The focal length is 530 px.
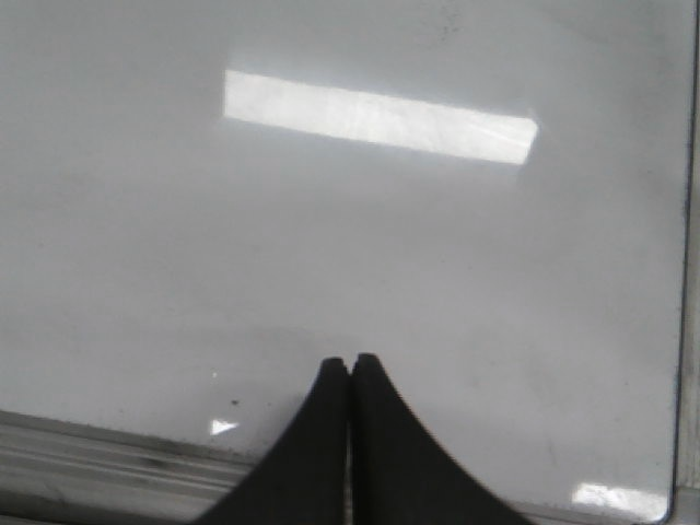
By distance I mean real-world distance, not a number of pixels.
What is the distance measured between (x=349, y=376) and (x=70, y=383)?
105 mm

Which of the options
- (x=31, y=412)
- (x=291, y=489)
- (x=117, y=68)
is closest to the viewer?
(x=291, y=489)

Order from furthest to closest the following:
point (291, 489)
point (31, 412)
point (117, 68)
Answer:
point (117, 68)
point (31, 412)
point (291, 489)

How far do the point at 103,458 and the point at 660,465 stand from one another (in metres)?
0.17

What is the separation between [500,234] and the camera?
0.576 ft

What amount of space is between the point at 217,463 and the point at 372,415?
9.5cm

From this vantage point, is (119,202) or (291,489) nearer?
(291,489)

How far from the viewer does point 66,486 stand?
15.5cm

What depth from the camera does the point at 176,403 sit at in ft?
0.55

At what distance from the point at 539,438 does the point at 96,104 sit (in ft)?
0.60

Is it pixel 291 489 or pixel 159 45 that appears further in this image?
pixel 159 45

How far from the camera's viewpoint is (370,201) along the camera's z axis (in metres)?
0.18

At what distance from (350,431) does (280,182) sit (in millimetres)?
103

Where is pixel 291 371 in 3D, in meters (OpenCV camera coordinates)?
(-0.020, 0.039, 0.173)

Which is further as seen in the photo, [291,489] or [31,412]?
[31,412]

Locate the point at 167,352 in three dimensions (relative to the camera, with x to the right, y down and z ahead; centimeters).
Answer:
(-5.9, 3.2, 17.1)

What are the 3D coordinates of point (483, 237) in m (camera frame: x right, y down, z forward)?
(0.042, -0.004, 0.175)

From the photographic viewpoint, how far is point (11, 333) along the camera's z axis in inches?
6.60

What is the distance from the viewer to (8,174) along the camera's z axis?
0.17 meters

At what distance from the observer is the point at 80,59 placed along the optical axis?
189 millimetres

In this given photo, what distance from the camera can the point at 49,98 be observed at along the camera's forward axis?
0.603ft

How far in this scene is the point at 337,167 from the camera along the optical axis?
0.18 m
